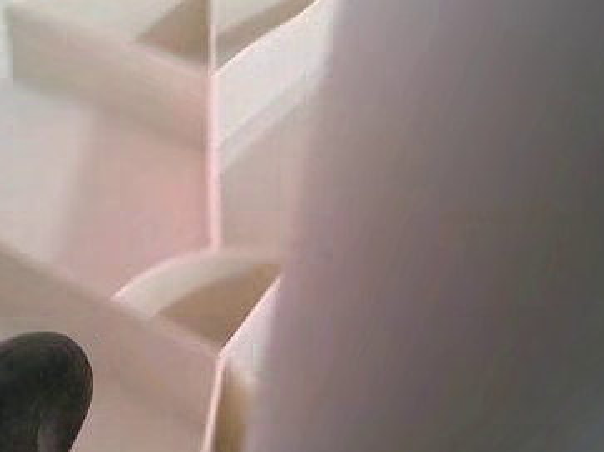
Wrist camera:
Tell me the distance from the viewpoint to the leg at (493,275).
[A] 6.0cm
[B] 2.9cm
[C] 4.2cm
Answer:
A
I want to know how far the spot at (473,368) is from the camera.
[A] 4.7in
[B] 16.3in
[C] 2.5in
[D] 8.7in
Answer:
C
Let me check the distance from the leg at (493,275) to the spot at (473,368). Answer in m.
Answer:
0.009m
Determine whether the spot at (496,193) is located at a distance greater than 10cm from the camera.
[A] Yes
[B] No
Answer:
B
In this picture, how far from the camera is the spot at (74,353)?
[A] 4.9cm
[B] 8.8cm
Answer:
B
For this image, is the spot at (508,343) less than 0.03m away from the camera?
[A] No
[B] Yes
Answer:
A
